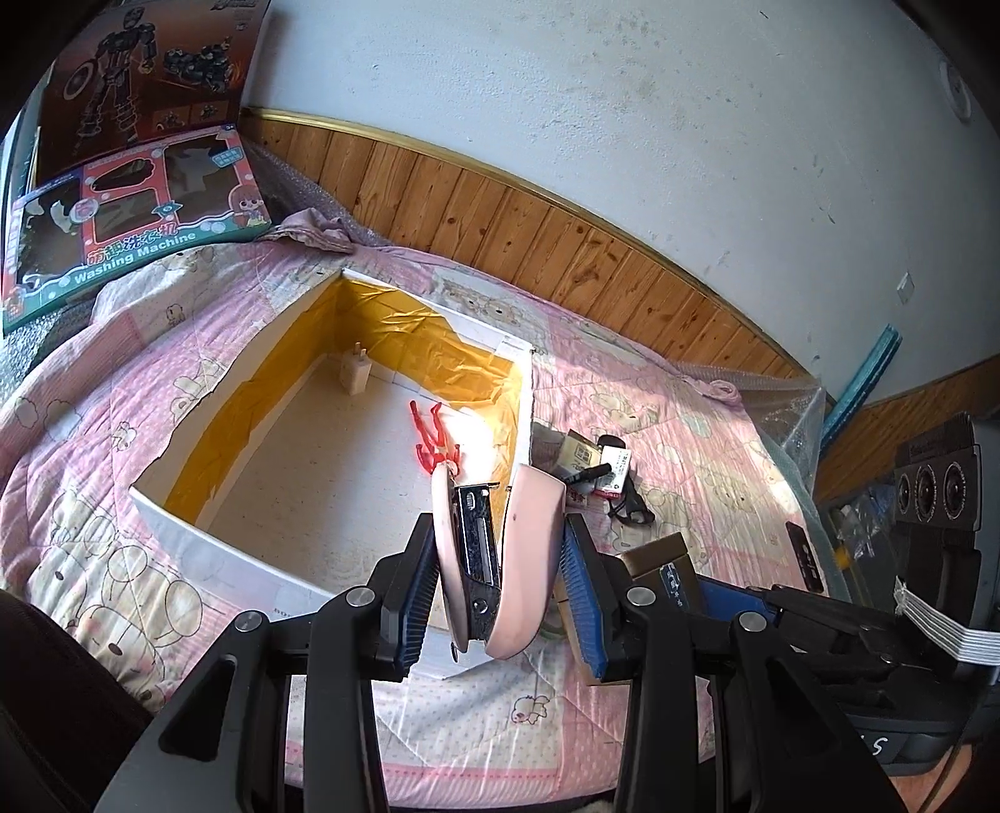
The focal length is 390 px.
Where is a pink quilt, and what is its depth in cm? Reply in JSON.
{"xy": [515, 732], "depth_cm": 23.1}
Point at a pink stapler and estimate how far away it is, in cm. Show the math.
Location: (494, 594)
Endpoints: (438, 559), (557, 563)
Span in pixels = √((557 - 438)² + (563 - 559)²) = 119 px
Real span ≈ 3.3 cm
Depth = focal length × real span / span in pixels = 390 × 3.3 / 119 = 10.8 cm
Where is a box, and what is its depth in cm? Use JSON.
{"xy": [279, 489], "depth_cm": 29.6}
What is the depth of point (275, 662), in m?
0.062
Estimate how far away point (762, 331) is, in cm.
82.1
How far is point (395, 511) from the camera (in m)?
0.336
